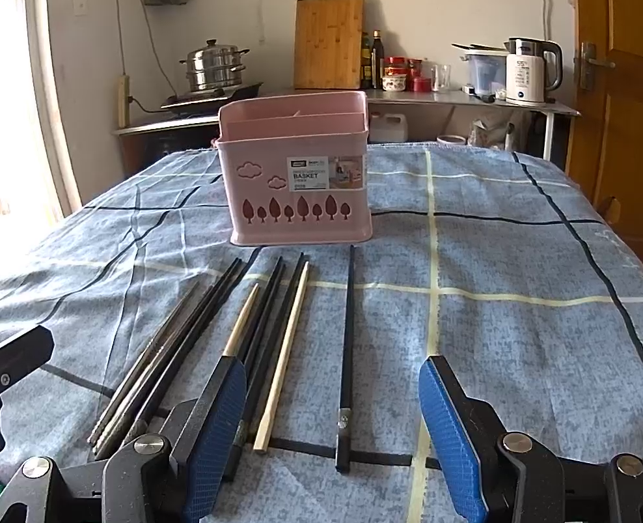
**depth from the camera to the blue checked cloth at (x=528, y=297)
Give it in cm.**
28.9 centimetres.

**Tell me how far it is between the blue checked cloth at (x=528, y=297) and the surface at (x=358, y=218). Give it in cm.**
18.1 centimetres.

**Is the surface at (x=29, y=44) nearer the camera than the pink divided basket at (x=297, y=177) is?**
No.

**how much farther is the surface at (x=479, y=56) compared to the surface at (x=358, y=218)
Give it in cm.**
90.9 centimetres.

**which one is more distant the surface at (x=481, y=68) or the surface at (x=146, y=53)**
The surface at (x=146, y=53).

